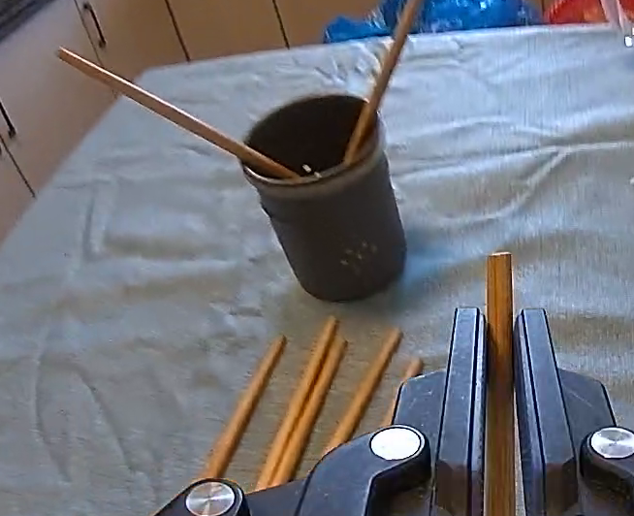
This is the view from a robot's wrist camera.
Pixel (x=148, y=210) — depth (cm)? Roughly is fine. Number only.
50
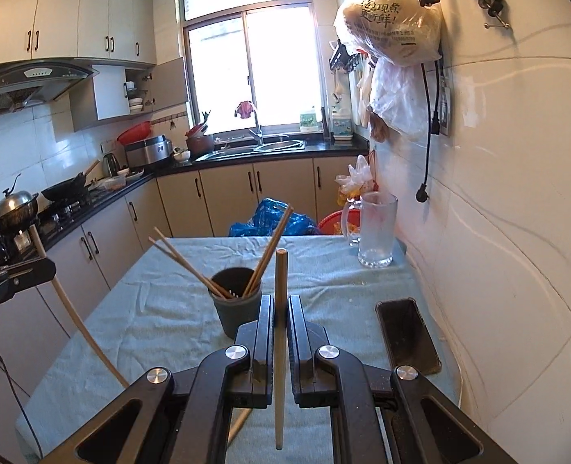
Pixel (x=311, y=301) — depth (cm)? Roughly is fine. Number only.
46
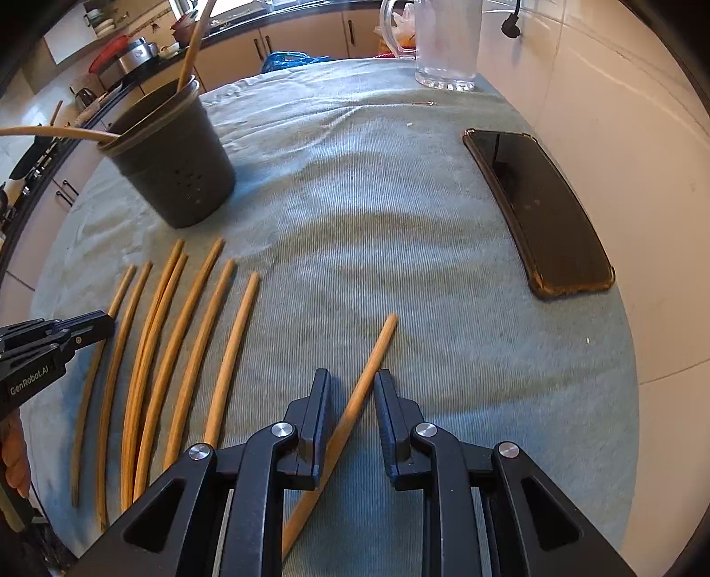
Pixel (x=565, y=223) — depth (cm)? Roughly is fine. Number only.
14
